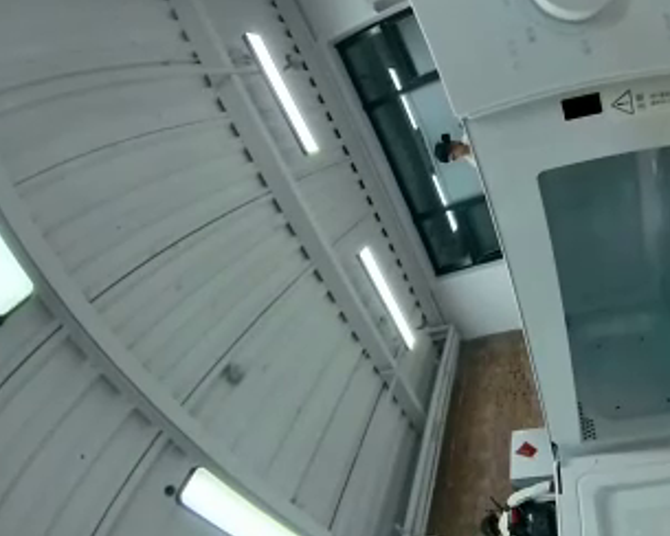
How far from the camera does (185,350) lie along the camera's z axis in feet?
6.319

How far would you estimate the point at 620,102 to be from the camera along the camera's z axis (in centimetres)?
13.2

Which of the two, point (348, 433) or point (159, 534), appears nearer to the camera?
point (159, 534)

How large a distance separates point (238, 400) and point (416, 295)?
9.855 feet

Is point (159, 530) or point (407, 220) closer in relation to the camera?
point (159, 530)

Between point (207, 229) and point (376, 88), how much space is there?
2825 mm

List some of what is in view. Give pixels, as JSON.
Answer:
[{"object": "open microwave", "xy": [640, 9]}]

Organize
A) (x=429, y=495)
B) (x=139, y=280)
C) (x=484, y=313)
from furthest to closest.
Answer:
(x=484, y=313) → (x=429, y=495) → (x=139, y=280)

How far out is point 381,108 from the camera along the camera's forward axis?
13.446ft

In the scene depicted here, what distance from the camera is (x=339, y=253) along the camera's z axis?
3.445m

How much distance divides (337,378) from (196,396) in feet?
4.214

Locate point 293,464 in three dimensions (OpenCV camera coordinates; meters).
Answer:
(-0.362, 1.329, 2.104)

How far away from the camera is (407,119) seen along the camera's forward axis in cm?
400.0

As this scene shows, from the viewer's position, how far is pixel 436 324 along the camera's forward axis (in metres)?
4.391

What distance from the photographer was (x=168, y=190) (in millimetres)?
2215

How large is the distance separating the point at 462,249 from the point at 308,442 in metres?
2.984

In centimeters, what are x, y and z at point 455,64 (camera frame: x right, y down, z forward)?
(5.0, -10.1, 15.2)

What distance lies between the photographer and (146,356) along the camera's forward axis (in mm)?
1739
